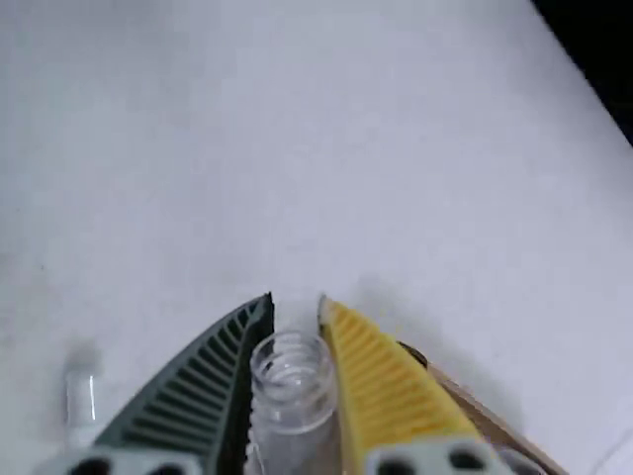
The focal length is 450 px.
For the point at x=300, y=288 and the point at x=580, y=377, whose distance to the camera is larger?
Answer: Between the point at x=300, y=288 and the point at x=580, y=377, the more distant from the lens is the point at x=580, y=377.
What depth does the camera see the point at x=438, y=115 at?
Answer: The point at x=438, y=115 is at a depth of 0.257 m.
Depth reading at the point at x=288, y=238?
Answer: The distance from the camera to the point at x=288, y=238 is 0.248 m.
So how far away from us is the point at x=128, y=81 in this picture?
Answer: Judging by eye, the point at x=128, y=81 is 0.215 m from the camera.
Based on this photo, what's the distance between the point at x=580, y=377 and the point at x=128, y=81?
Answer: The direct distance between the point at x=580, y=377 and the point at x=128, y=81 works out to 0.346 m.
